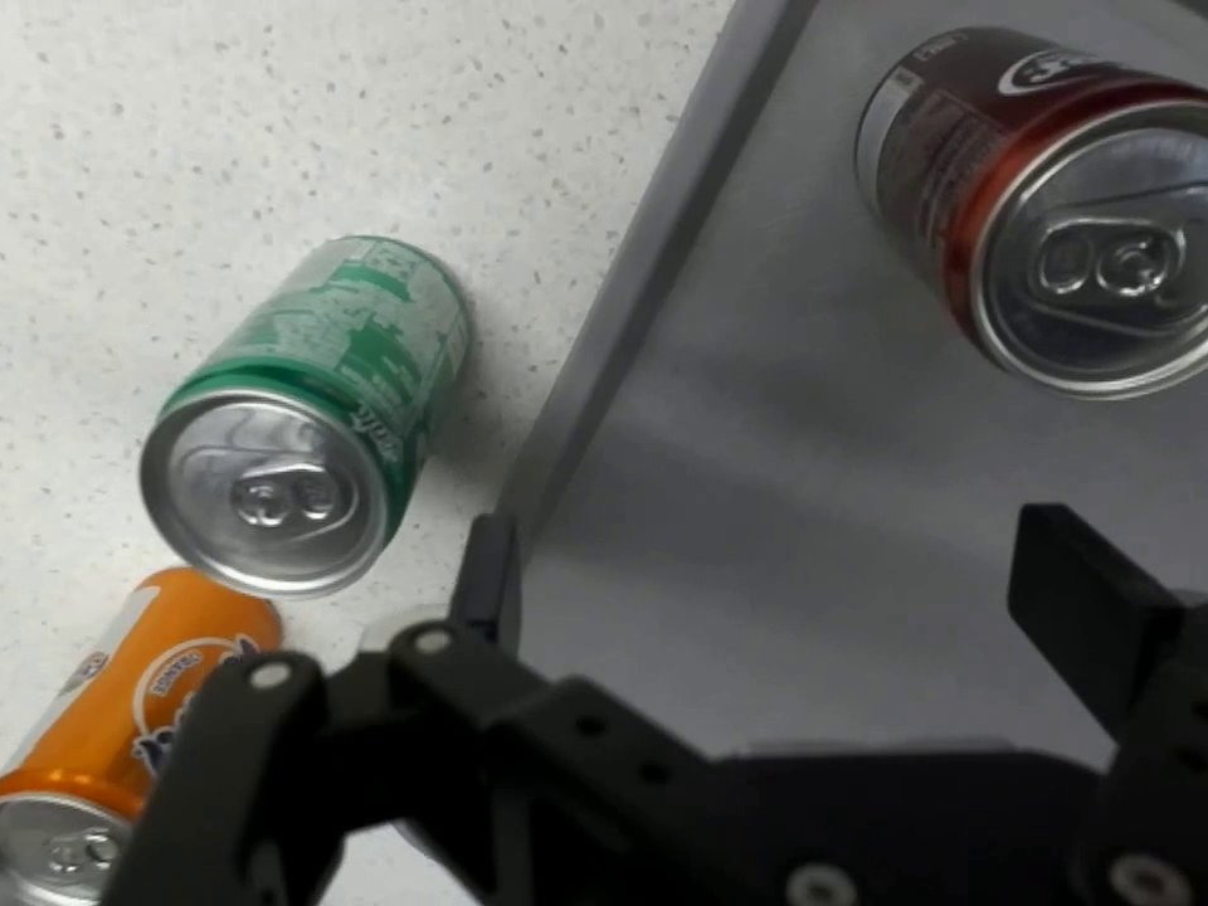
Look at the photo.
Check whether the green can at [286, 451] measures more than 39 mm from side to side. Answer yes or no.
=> yes
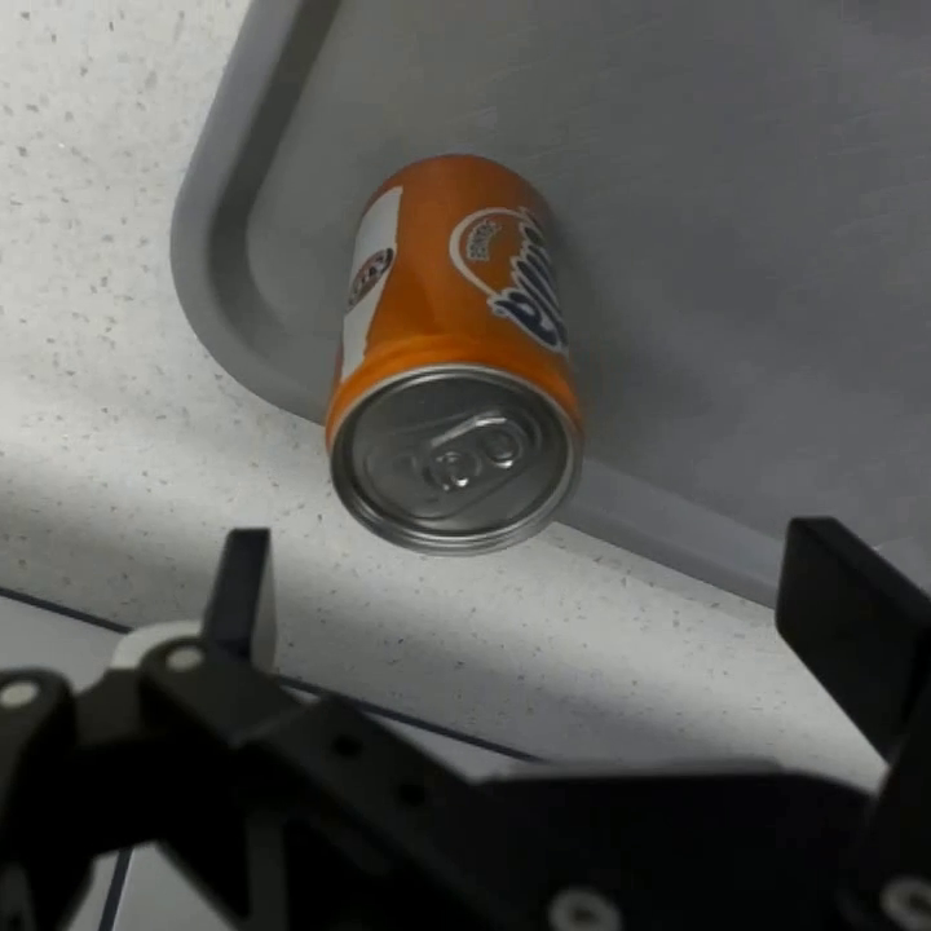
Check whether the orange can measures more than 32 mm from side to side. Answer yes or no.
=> yes
